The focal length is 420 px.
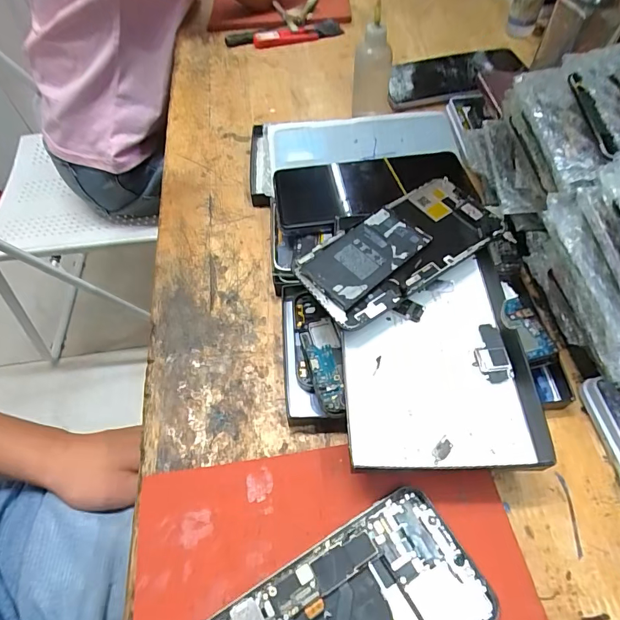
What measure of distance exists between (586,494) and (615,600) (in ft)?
0.164

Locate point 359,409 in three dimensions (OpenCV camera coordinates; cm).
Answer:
(2.9, 5.9, 25.4)

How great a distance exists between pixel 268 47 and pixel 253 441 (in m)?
0.485

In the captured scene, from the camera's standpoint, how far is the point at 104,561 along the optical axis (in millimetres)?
316

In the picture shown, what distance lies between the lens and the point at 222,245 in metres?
0.356

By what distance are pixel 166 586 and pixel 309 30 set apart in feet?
1.898

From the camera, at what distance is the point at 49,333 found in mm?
1121

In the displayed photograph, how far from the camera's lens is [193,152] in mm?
423

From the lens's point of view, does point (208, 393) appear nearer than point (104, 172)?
Yes

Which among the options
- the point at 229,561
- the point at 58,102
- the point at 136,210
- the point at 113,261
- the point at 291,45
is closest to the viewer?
the point at 229,561

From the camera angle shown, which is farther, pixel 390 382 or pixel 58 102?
pixel 58 102

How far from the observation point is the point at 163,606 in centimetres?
21.7

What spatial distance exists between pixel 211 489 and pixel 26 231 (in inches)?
29.58

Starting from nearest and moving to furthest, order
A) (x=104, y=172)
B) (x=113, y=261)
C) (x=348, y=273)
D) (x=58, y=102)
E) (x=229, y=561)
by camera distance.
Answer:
(x=229, y=561)
(x=348, y=273)
(x=58, y=102)
(x=104, y=172)
(x=113, y=261)

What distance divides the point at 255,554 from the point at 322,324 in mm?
146

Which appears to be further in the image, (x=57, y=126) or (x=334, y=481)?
(x=57, y=126)

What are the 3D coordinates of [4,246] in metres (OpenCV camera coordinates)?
(-0.504, -0.104, 0.680)

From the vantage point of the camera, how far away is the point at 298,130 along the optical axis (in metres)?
0.379

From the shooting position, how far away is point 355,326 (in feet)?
0.873

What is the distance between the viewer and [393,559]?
0.224 m

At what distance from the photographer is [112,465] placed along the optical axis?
347mm

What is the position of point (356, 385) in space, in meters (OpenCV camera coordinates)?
(0.028, 0.046, 0.261)

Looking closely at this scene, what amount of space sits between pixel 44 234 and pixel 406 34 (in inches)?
27.22
